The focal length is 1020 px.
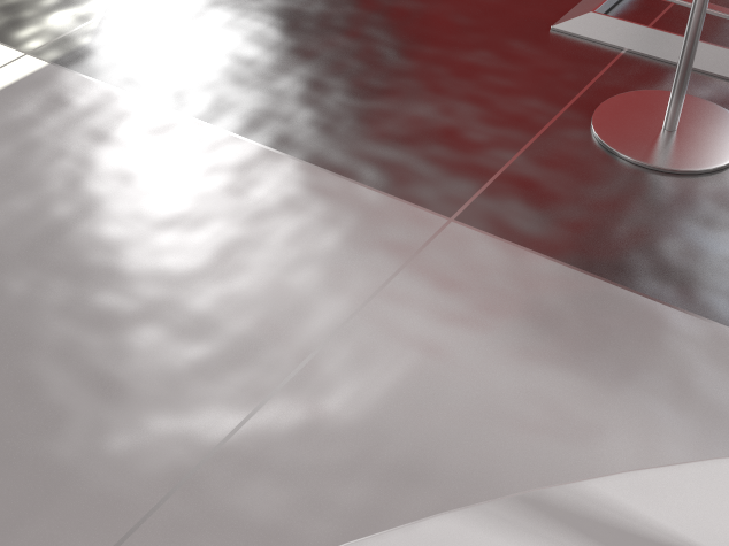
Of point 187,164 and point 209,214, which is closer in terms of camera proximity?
point 209,214

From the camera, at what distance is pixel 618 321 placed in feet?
7.30

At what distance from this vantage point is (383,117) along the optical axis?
2.87 metres

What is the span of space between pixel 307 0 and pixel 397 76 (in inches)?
23.3

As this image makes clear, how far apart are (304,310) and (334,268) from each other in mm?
162

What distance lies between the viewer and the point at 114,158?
2.69 m

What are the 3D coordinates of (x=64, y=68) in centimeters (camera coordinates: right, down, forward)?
(-90, -61, 306)

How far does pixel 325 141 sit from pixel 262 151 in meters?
0.17

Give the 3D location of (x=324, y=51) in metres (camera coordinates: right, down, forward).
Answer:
(-0.12, -0.69, 3.17)

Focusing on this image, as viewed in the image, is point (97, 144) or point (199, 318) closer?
point (199, 318)

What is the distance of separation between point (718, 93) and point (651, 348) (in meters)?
1.16

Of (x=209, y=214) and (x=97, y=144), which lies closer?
(x=209, y=214)

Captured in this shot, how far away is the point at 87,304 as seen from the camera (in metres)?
2.24

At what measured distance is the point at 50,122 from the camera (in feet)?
9.25

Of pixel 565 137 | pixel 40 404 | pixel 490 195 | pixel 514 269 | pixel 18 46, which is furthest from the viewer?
pixel 18 46

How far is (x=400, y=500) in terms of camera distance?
1838mm

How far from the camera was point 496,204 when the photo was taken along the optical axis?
2555 mm

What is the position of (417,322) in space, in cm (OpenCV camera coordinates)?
(12, 11, 221)

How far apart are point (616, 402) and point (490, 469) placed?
1.05 feet

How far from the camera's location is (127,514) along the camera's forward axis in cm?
180

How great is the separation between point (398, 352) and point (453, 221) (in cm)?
49

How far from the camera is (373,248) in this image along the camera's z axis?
2407mm

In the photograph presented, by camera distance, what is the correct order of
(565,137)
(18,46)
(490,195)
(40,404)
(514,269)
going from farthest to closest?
(18,46) > (565,137) > (490,195) > (514,269) > (40,404)
